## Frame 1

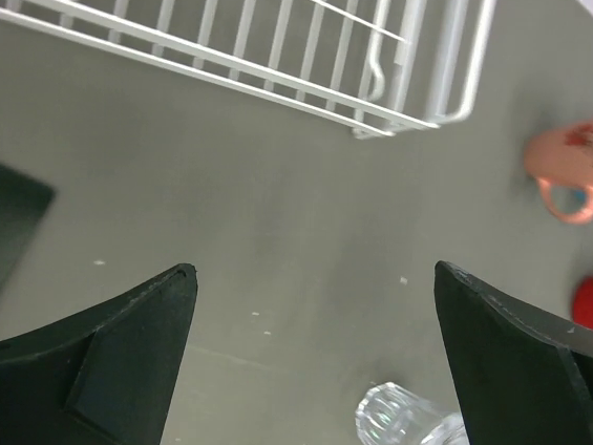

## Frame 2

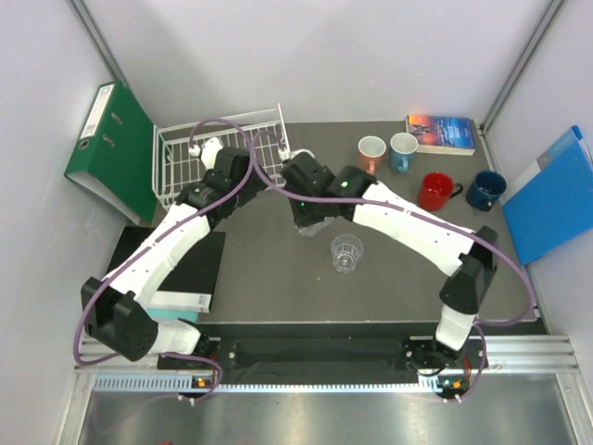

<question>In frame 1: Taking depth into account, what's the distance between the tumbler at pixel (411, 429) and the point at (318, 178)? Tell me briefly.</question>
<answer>~24.9 centimeters</answer>
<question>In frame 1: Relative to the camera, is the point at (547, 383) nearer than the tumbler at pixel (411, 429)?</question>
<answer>Yes</answer>
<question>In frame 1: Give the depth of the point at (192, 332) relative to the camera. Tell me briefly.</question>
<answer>Somewhere near 33.6 centimeters.</answer>
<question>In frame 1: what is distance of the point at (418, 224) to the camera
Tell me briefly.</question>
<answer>About 41.5 centimeters.</answer>
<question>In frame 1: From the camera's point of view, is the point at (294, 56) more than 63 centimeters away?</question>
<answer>No</answer>
